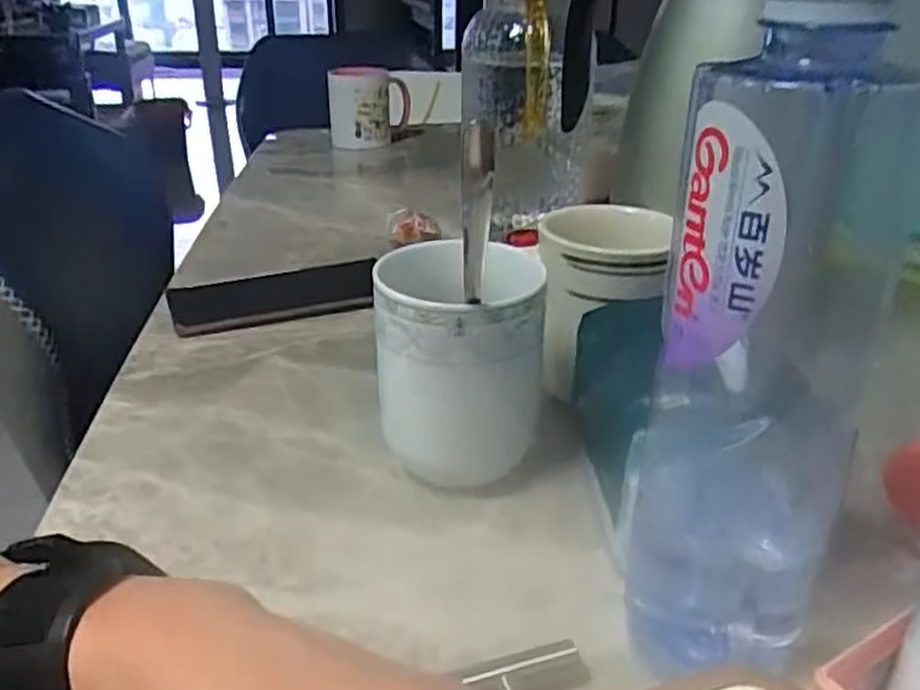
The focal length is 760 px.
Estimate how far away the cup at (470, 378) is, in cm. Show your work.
Edge pixels: (459, 239), (459, 487)
Real span ≈ 11.7 cm
Apparent span = 487 − 239 = 248 px
Depth = focal length × real span / apparent span = 760 × 11.7 / 248 = 35.9 cm
